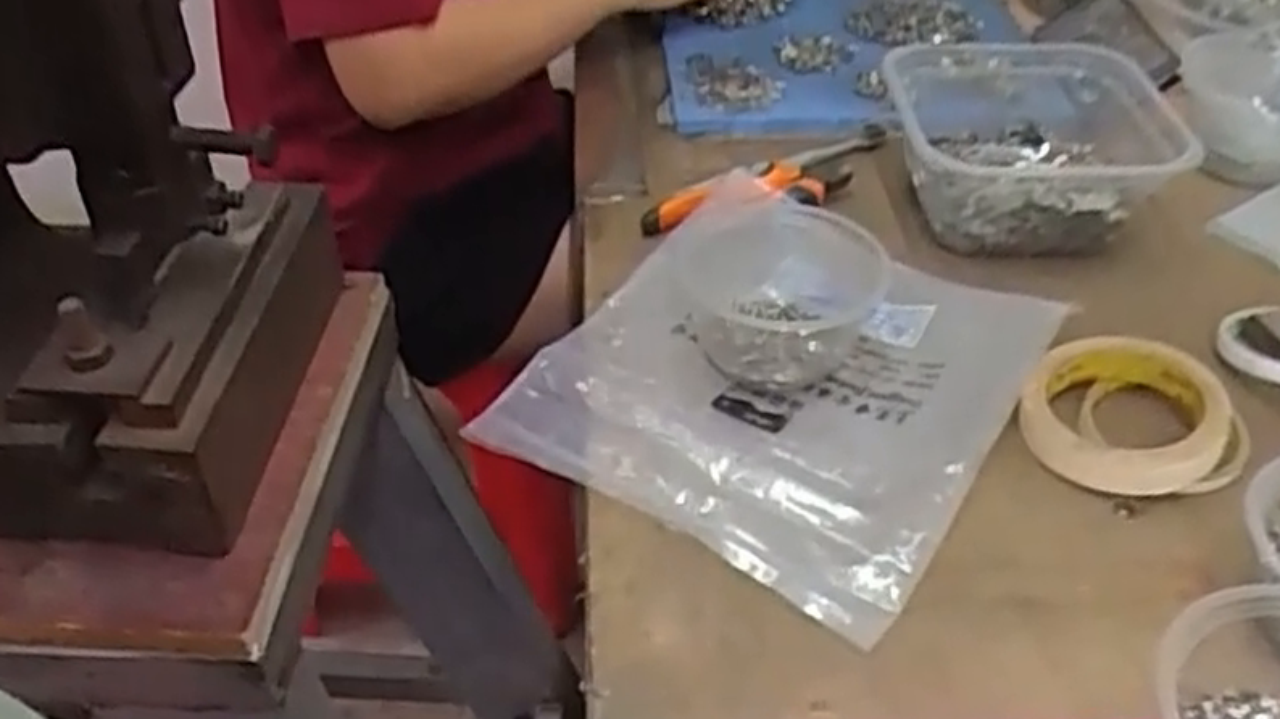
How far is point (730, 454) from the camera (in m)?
0.593
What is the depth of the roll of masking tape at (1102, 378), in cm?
58.7
